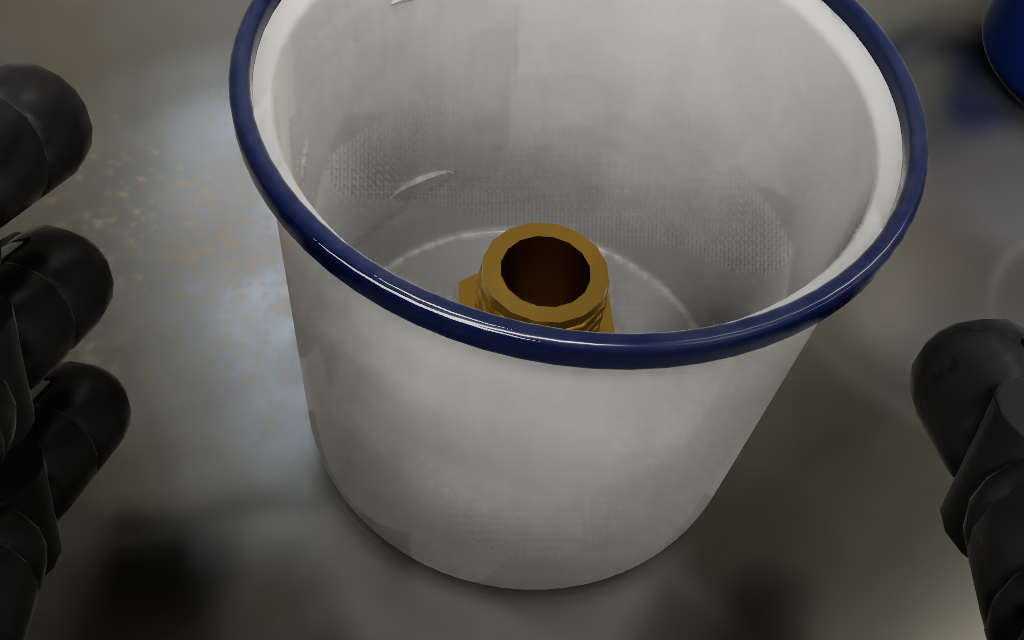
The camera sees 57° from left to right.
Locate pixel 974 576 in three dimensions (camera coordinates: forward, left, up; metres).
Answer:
(0.107, -0.052, -0.029)

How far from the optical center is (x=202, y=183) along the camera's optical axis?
0.209m

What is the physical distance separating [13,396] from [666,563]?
108 mm

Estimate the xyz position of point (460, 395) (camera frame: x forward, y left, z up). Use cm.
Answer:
(11.2, 0.6, -0.9)

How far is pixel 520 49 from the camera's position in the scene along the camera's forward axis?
166 millimetres

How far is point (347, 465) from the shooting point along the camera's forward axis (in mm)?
150

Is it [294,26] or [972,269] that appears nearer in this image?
[294,26]

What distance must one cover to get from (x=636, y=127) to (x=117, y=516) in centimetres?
11.6

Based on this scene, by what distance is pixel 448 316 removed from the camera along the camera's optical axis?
9.5 cm

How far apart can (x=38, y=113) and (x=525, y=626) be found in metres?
0.106

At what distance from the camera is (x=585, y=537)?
142mm

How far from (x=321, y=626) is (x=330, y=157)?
77 millimetres

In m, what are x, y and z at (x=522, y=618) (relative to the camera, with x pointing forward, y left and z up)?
(0.159, -0.002, -0.050)

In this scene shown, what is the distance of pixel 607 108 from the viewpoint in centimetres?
17.5

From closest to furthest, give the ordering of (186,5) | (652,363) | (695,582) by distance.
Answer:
1. (652,363)
2. (695,582)
3. (186,5)

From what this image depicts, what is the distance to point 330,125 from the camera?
150 millimetres

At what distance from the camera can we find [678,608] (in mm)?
163

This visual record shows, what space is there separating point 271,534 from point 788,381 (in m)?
0.105

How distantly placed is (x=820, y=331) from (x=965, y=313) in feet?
0.114

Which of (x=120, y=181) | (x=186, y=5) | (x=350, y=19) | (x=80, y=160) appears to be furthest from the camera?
(x=186, y=5)

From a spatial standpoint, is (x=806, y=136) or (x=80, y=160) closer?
(x=80, y=160)

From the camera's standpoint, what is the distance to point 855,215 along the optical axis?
0.125 m

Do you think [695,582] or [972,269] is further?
[972,269]
